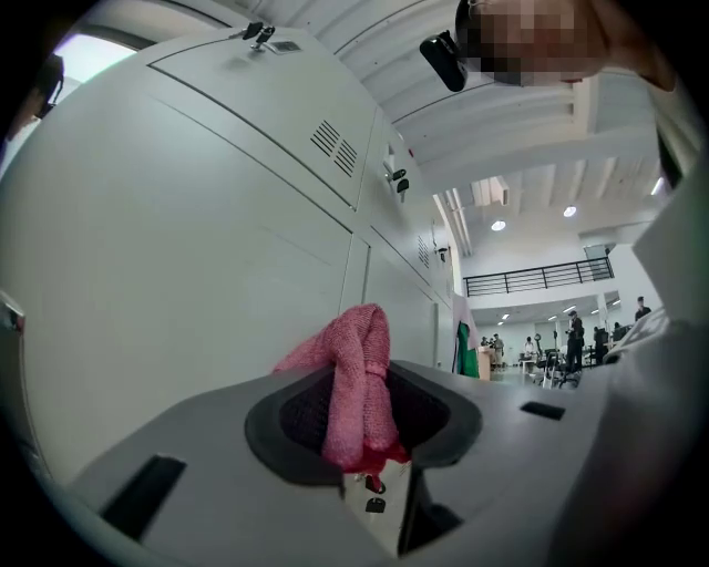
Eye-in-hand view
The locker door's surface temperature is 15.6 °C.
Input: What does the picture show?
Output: A fisheye view of a dark gripper holding a pink knitted cloth beside pale metal lockers, with people in a large bright room in the background.
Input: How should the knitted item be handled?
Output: Grip it gently, avoiding snags.
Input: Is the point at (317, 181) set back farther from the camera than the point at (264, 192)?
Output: Yes
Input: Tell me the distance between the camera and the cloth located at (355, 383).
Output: 8.4 cm
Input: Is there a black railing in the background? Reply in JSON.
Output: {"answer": "yes"}
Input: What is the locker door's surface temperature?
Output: The locker door's surface temperature is 15.6 °C.
